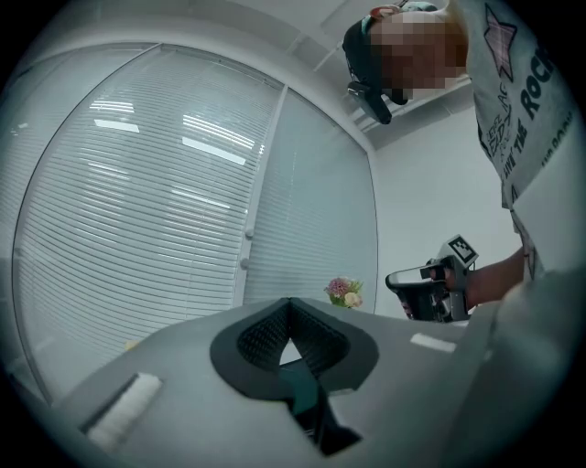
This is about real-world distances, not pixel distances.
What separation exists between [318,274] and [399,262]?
36.28 inches

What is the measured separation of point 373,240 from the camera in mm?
1073

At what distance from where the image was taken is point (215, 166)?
1.562 ft

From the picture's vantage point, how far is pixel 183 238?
1.290ft

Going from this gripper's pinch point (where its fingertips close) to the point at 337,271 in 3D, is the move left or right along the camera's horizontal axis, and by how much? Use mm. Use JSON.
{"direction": "right", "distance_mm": 257}

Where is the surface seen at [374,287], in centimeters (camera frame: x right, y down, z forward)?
(68.7, 45.8, 100.3)

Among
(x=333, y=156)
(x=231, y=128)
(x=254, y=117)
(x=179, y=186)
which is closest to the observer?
(x=179, y=186)

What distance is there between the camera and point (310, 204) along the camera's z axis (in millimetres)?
728

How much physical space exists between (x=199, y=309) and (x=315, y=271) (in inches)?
20.85

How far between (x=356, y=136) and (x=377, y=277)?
4.891 ft

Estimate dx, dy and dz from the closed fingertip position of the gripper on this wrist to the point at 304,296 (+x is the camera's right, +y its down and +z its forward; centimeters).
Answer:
(5.1, 25.3, 51.1)

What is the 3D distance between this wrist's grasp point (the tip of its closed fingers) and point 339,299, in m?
0.386

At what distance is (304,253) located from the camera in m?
0.658

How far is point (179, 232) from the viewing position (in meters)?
0.388

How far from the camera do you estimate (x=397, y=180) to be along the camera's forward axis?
1271 mm

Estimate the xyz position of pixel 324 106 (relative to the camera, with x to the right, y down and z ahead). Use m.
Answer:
(0.310, -1.206, 1.027)

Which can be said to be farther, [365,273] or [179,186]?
[365,273]

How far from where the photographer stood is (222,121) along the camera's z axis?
501 millimetres

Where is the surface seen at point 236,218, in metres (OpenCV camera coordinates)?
(-0.210, -0.052, 0.502)

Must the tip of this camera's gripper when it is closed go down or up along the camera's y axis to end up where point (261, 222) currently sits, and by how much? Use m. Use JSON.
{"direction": "up", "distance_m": 0.095}

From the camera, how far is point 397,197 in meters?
1.233

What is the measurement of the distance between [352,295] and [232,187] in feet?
1.902

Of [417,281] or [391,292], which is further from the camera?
[391,292]

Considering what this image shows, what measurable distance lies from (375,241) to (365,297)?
48.4 cm

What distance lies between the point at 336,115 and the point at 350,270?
1470 mm

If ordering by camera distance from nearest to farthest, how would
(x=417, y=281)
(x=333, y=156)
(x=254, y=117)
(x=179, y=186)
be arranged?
(x=417, y=281)
(x=179, y=186)
(x=254, y=117)
(x=333, y=156)

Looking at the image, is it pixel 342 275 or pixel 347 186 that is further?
pixel 347 186
